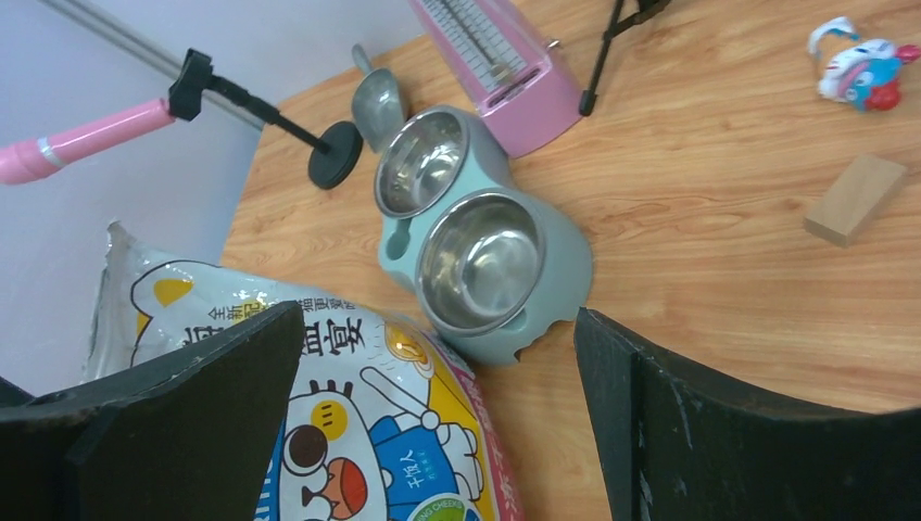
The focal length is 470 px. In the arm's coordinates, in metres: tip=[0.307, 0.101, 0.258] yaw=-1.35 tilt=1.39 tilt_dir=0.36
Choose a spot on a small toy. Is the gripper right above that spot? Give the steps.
Small toy: at (858, 62)
Going straight down, the gripper lands at: (655, 410)
Offset right in the picture ≈ 0.170 m
Offset up in the picture ≈ 0.188 m
Picture right, in the arm's axes = (cos(yaw), sin(yaw)) = (cos(-1.35), sin(-1.35)) = (0.219, -0.976)
Picture up, in the arm's axes = (-sin(yaw), cos(yaw)) = (0.976, 0.219)
Move = offset right * picture right + offset up * picture up = 0.170 * (0.219, -0.976) + 0.188 * (0.976, 0.219) = (0.221, -0.125) m
Goal = tip + move = (0.307, 0.101) + (0.221, -0.125) = (0.528, -0.024) m
Distance to move = sqrt(0.221^2 + (-0.125)^2) = 0.254 m
Lined up (within 0.02 m)? 0.254 >= 0.02, so no
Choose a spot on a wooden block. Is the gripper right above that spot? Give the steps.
Wooden block: at (868, 185)
Going straight down, the gripper lands at: (655, 410)
Offset right in the picture ≈ 0.151 m
Offset up in the picture ≈ 0.112 m
Picture right, in the arm's axes = (cos(yaw), sin(yaw)) = (cos(-1.35), sin(-1.35)) = (0.219, -0.976)
Picture up, in the arm's axes = (-sin(yaw), cos(yaw)) = (0.976, 0.219)
Move = offset right * picture right + offset up * picture up = 0.151 * (0.219, -0.976) + 0.112 * (0.976, 0.219) = (0.142, -0.123) m
Goal = tip + move = (0.307, 0.101) + (0.142, -0.123) = (0.449, -0.022) m
Distance to move = sqrt(0.142^2 + (-0.123)^2) = 0.188 m
Lined up (within 0.02 m)? 0.188 >= 0.02, so no
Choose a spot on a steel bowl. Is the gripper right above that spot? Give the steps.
Steel bowl: at (481, 257)
Going straight down, the gripper lands at: (655, 410)
Offset right in the picture ≈ -0.129 m
Offset up in the picture ≈ 0.149 m
Picture right, in the arm's axes = (cos(yaw), sin(yaw)) = (cos(-1.35), sin(-1.35)) = (0.219, -0.976)
Picture up, in the arm's axes = (-sin(yaw), cos(yaw)) = (0.976, 0.219)
Move = offset right * picture right + offset up * picture up = -0.129 * (0.219, -0.976) + 0.149 * (0.976, 0.219) = (0.117, 0.159) m
Goal = tip + move = (0.307, 0.101) + (0.117, 0.159) = (0.424, 0.260) m
Distance to move = sqrt(0.117^2 + 0.159^2) = 0.197 m
Lined up (within 0.02 m)? 0.197 >= 0.02, so no
